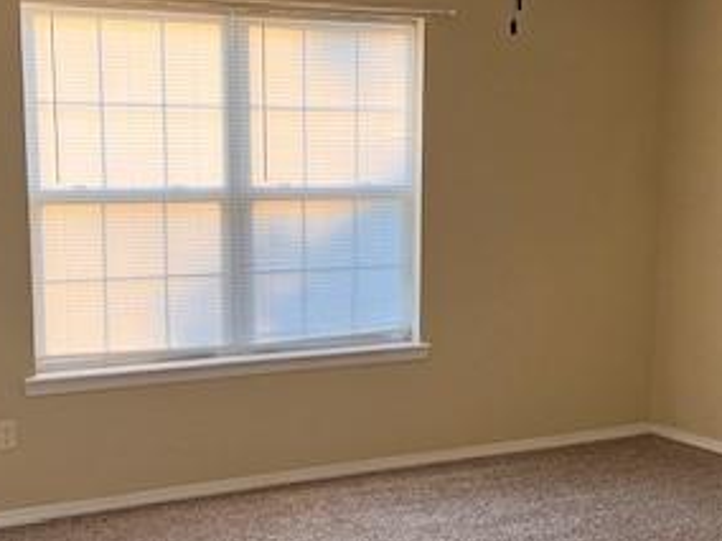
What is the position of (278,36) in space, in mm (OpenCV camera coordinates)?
(-335, -948, 4665)

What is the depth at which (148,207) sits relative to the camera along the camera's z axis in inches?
176

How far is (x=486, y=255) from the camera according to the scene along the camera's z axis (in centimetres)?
516

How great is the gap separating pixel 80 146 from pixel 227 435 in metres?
1.30

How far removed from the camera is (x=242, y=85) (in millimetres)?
4600

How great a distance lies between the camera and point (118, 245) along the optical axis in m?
4.43

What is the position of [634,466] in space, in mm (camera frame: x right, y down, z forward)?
(1223, 877, 5048)

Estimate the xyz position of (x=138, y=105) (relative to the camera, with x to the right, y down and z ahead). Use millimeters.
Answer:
(-855, -633, 4407)

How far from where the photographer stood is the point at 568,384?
5446mm

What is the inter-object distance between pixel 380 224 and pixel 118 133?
1220 mm

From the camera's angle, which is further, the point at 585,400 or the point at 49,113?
the point at 585,400

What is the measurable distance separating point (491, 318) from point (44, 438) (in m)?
2.06

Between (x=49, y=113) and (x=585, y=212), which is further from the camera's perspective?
(x=585, y=212)

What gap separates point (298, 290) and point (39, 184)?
1163 mm

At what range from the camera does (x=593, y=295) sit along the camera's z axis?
5458mm

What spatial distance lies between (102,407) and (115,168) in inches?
36.5

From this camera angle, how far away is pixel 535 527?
4210 millimetres

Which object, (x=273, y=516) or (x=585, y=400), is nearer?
(x=273, y=516)

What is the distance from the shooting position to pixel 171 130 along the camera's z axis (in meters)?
4.47

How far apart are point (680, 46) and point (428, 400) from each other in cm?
207

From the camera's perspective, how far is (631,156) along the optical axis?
5.48 m
